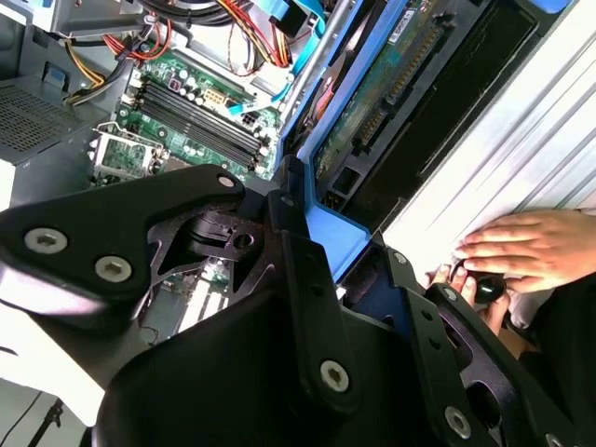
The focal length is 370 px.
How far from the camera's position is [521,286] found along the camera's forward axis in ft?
1.463

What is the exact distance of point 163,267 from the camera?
0.325 ft

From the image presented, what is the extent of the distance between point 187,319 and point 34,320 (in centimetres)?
39.2

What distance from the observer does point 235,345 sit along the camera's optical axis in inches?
2.73

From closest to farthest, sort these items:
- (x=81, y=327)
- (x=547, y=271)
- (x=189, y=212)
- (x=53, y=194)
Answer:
1. (x=81, y=327)
2. (x=189, y=212)
3. (x=53, y=194)
4. (x=547, y=271)

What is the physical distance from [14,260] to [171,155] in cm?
36.9

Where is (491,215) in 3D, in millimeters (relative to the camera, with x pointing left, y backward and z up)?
(-242, -456, 8)

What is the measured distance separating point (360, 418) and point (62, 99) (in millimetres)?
427

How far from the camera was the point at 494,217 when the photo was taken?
457 mm

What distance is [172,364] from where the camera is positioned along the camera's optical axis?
0.199 ft

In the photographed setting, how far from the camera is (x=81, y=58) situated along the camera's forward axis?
1.213 feet

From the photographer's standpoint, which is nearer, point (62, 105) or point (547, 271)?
point (62, 105)

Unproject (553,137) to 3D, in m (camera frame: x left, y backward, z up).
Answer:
(-0.285, -0.404, 0.094)

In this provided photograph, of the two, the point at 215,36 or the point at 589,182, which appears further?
the point at 589,182

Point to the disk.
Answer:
[391,84]

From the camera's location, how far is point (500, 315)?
47.1cm

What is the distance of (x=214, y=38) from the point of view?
0.358 meters

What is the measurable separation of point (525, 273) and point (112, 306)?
477 mm
